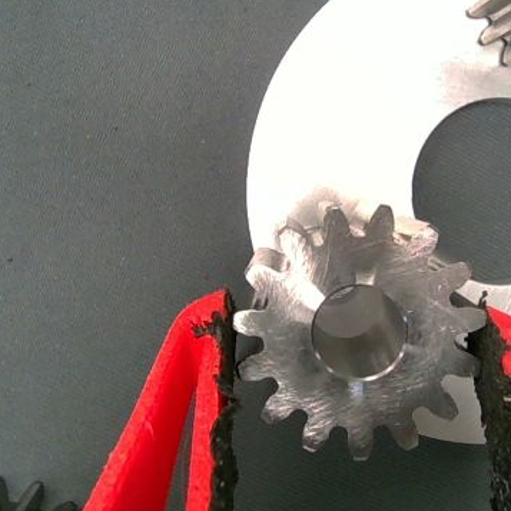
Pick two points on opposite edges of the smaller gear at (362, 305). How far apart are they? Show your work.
Physical size: about 3.5 cm
Edges: (339, 425), (381, 208)
Apparent size = sqrt((381 - 339)^2 + (425 - 208)^2) = 221 px
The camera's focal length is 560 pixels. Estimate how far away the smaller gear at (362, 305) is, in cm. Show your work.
Distance = focal length * physical size / apparent size = 560 * 3.5 / 221 = 8.9 cm
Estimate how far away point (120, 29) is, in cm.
14.8
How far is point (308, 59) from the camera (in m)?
0.148
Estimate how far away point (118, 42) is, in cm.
14.8
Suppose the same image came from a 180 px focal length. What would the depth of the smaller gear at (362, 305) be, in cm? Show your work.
Distance = focal length * physical size / apparent size = 180 * 3.5 / 221 = 2.9 cm
